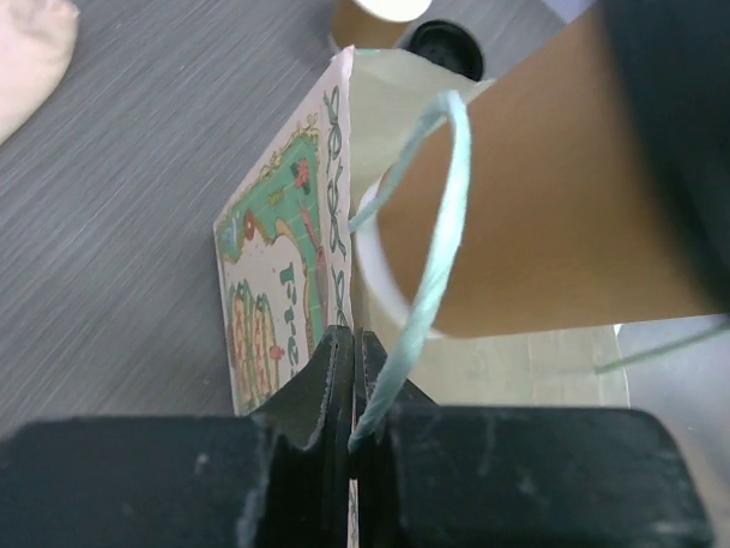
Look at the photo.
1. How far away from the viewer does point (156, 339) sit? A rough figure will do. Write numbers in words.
Fifteen inches.
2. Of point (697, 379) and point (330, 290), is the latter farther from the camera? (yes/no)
No.
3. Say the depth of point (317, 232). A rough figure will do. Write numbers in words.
Seven inches.
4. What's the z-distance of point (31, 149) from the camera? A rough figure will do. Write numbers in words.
Fifteen inches.
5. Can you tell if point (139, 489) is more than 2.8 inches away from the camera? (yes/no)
No.
